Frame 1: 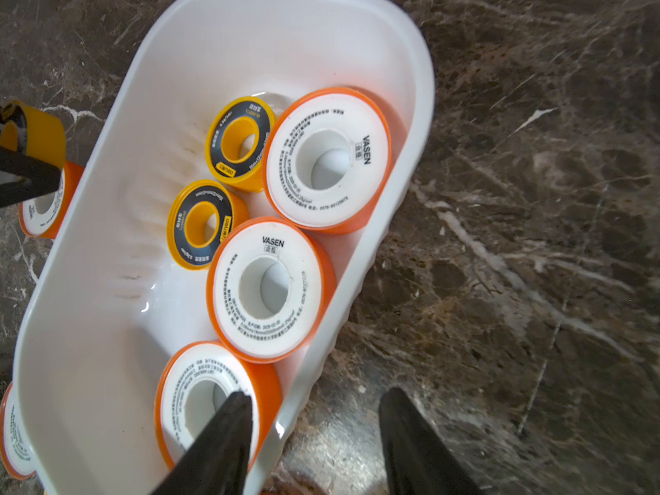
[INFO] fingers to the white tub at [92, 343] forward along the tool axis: 0.082 metres.
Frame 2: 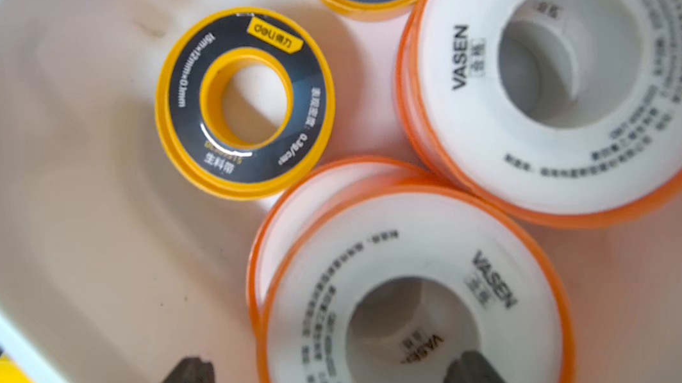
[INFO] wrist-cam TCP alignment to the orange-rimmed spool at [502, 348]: Right by 0.039 metres and up by 0.002 metres.
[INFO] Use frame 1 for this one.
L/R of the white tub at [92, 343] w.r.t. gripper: Left.
